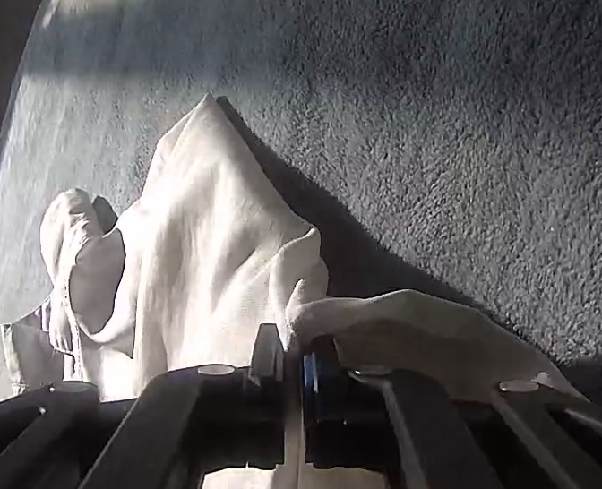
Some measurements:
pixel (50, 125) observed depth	54.8 centimetres
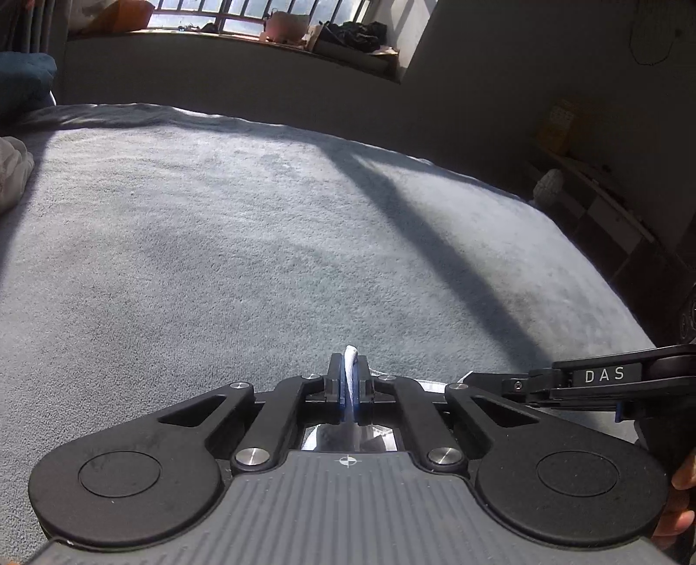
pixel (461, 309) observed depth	28.3 centimetres
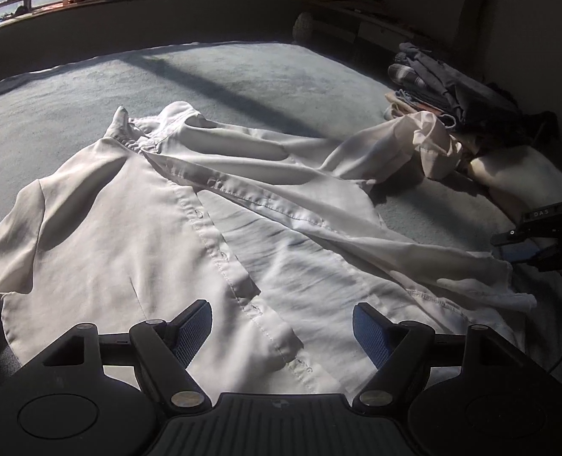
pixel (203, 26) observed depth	136.0 centimetres
